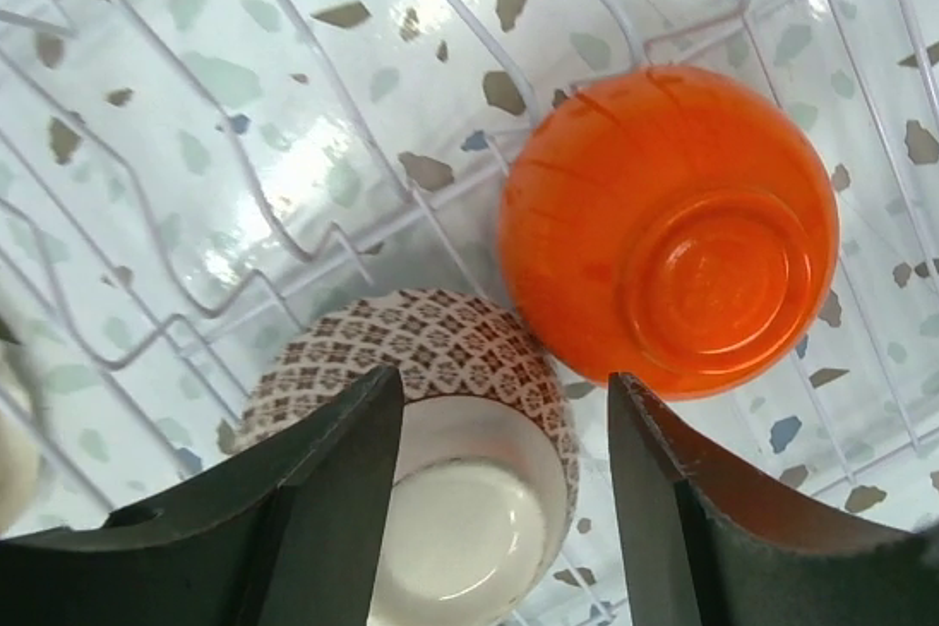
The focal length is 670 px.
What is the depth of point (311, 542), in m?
0.09
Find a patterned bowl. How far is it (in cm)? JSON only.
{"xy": [485, 487], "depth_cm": 17.6}
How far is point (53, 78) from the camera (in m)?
0.22
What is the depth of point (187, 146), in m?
0.23
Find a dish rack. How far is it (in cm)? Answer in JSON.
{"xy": [208, 175], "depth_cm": 23.6}
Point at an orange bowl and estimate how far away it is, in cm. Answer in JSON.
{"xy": [669, 215], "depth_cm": 17.2}
